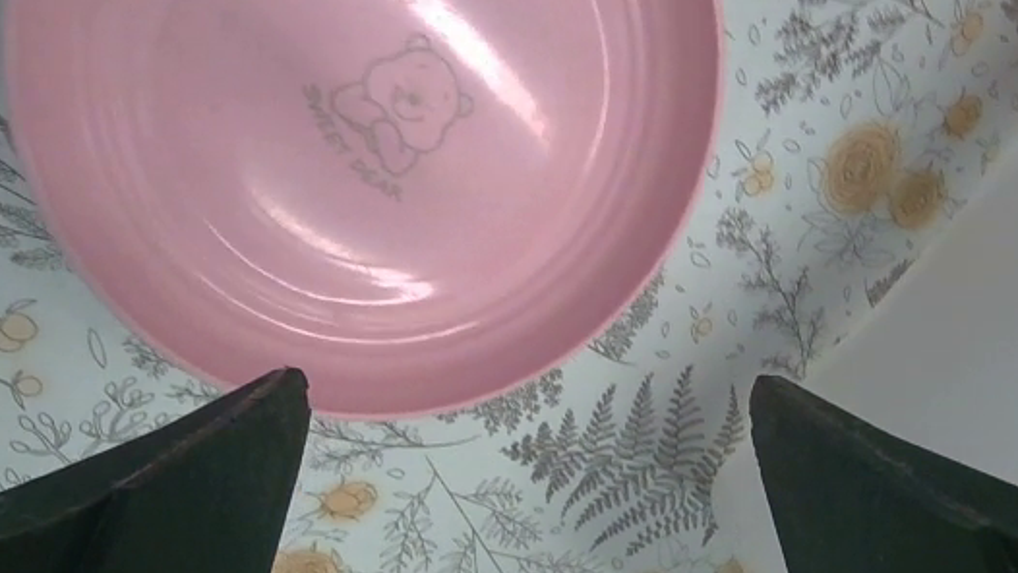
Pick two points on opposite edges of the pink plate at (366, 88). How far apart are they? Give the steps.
True size ≈ 19.6 cm
Edges: (14, 121), (715, 121)
Size in the image = 715 - 14 = 701 px
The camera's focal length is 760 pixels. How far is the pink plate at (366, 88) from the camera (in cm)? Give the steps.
Distance from the camera = focal length · true size / size in the image = 760 · 19.6 / 701 = 21.2 cm
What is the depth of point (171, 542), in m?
0.10
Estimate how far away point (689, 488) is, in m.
0.36
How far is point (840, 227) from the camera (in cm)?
32.9
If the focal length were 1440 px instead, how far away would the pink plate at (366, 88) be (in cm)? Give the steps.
Distance from the camera = focal length · true size / size in the image = 1440 · 19.6 / 701 = 40.3 cm
